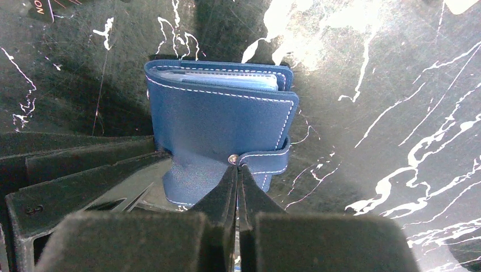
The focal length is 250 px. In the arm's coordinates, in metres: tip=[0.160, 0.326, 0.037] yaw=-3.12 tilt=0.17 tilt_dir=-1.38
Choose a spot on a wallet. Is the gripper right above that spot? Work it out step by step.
Wallet: pixel (224, 104)
Spot straight below the gripper: (238, 146)
Error right in the picture ≈ -0.006 m
Error up in the picture ≈ 0.046 m
Picture right, in the arm's axes = (cos(yaw), sin(yaw)) = (cos(-3.12), sin(-3.12)) = (-1.000, -0.022)
Picture up, in the arm's axes = (-sin(yaw), cos(yaw)) = (0.022, -1.000)
Move = error right × picture right + error up × picture up = -0.006 × (-1.000, -0.022) + 0.046 × (0.022, -1.000) = (0.007, -0.046) m
Target = tip + move = (0.160, 0.326) + (0.007, -0.046) = (0.167, 0.280) m
Length of the move = √(0.007² + (-0.046)²) = 0.047 m
Lined up (within 0.02 m)? 0.047 ≥ 0.02, so no
